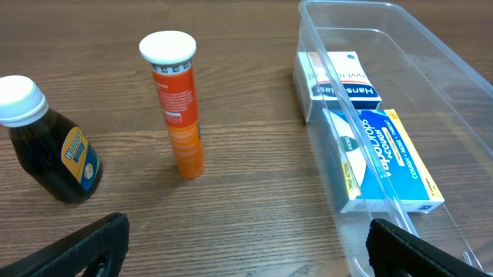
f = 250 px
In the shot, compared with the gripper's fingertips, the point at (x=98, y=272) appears lower.
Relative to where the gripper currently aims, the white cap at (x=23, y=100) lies 141 millimeters to the left and 26 millimeters up.
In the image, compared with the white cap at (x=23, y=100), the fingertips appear lower.
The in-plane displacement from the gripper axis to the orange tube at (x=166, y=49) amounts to 48 millimeters to the left and 55 millimeters up.
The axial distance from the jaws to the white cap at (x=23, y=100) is 80 millimeters.
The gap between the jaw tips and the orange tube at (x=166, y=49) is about 115 millimeters.
